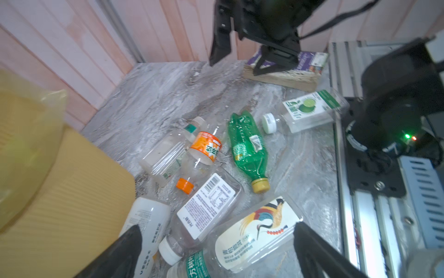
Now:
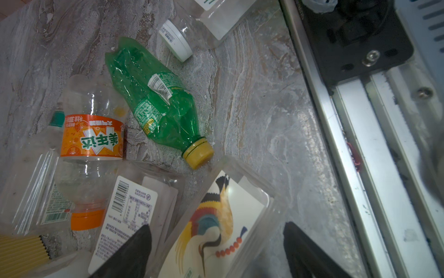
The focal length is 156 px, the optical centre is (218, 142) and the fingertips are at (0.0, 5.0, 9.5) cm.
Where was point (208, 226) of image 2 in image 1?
[266, 218]
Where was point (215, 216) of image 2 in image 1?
[271, 214]
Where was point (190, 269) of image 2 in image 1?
[248, 234]
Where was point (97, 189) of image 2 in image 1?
[198, 173]
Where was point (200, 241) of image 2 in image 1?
[259, 223]
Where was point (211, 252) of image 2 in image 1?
[264, 230]
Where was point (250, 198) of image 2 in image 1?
[293, 213]
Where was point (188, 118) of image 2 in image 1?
[263, 164]
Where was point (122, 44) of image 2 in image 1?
[244, 113]
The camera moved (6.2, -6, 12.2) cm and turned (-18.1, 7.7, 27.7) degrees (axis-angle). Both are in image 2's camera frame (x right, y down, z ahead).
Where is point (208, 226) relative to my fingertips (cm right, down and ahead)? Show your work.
Same point in image 1: (266, 218)
Lens distortion: small
Without the rotation = (266, 218) rotated by (18.1, -7.7, -27.7) degrees = (257, 141)
Parallax in y = 141 - 226 = -85 px
Pixels from centre = 141 - 142 = -1 px
Depth = (focal length * move down - pixels from centre * move ahead) / parallax = (156 * (-6) - (-1) * 12.2) / (-85) = (-936 - (-12.2)) / (-85) = -923.8 / (-85) = 10.9 cm
Right of the camera: about -0.7 cm
Down from the camera: about 5.5 cm
Offset = (right, down, depth) - fingertips = (-0.7, 5.5, 10.9) - (0.0, 5.0, 9.5) = (-0.7, 0.5, 1.4) cm
If I closed now, would that point be between the fingertips? maybe
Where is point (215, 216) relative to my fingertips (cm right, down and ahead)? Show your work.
Same point in image 1: (271, 214)
Lens distortion: small
Without the rotation = (271, 214) rotated by (18.1, -7.7, -27.7) degrees = (260, 136)
Parallax in y = 136 - 216 = -80 px
Pixels from centre = 136 - 142 = -6 px
Depth = (focal length * move down - pixels from centre * move ahead) / parallax = (156 * (-6) - (-6) * 12.2) / (-80) = (-936 - (-73.2)) / (-80) = -862.8 / (-80) = 10.8 cm
Right of the camera: about -0.2 cm
Down from the camera: about 4.8 cm
Offset = (right, down, depth) - fingertips = (-0.2, 4.8, 10.8) - (0.0, 5.0, 9.5) = (-0.2, -0.2, 1.3) cm
If I closed now, would that point be between the fingertips? maybe
